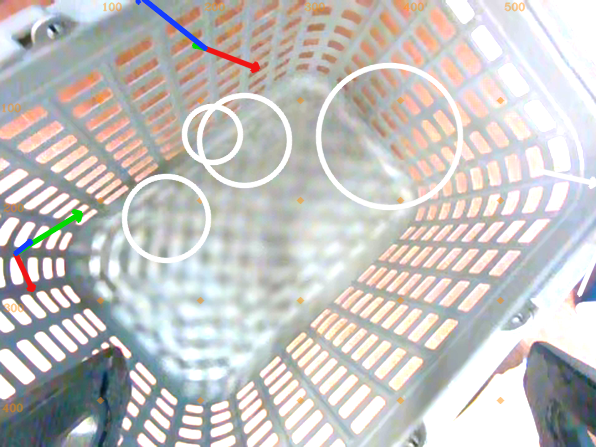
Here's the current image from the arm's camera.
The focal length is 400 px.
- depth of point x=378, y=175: 19.4 inches
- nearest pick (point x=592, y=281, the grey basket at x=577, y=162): the grey basket at x=577, y=162
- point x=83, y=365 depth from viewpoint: 3.3 inches
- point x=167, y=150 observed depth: 16.1 inches
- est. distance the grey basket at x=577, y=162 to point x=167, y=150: 14.2 inches
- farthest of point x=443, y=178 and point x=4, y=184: point x=443, y=178
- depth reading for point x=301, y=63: 17.9 inches
